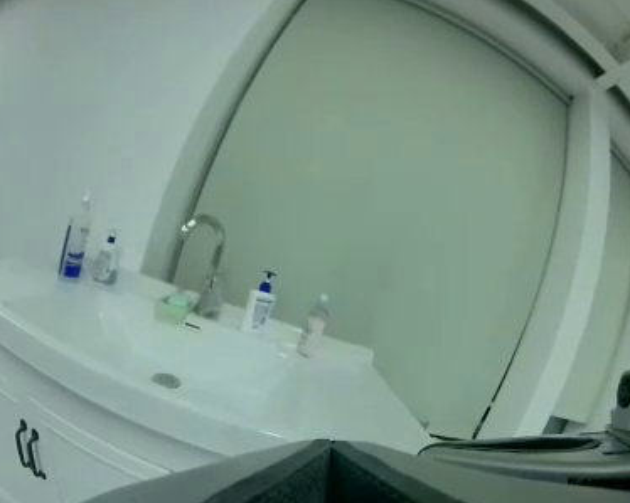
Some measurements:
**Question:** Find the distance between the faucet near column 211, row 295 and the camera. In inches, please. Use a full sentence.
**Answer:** The range from the camera to the faucet near column 211, row 295 is 25.1in.

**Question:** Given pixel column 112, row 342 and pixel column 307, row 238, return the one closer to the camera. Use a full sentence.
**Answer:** Pixel column 112, row 342 and pixel column 307, row 238 differ in depth, and the closer of them is pixel column 112, row 342.

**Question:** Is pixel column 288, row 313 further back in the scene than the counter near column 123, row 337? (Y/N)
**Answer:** Y

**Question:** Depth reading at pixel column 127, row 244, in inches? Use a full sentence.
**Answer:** Looking through the camera, pixel column 127, row 244 is about 28.2in away.

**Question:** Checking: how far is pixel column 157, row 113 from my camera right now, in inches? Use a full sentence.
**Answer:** The camera's distance to pixel column 157, row 113 comes out to 30.2in.

